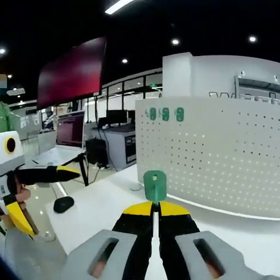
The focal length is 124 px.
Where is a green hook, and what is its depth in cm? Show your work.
Pixel: (154, 185)
Edge pixels: (144, 187), (166, 187)
Size in the image = 166 - 144 = 22 px
True size ≈ 2.5 cm
Distance from the camera = focal length × true size / size in the image = 124 × 2.5 / 22 = 14.1 cm
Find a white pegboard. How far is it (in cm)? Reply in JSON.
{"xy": [232, 160], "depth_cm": 30.5}
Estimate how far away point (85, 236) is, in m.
0.239
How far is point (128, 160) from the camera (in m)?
2.407
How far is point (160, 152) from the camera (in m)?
0.447
